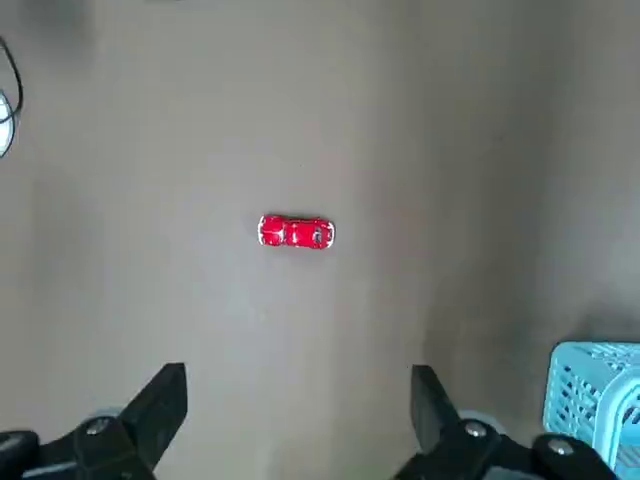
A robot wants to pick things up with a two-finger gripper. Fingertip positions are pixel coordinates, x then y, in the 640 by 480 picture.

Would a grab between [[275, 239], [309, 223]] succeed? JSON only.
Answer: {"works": false, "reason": "too_narrow"}

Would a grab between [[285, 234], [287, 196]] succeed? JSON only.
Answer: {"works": false, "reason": "finger_hits_object"}

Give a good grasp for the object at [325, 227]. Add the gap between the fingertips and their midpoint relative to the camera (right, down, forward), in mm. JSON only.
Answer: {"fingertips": [[295, 250], [296, 212]], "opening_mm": 60, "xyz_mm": [-40, -21, 614]}

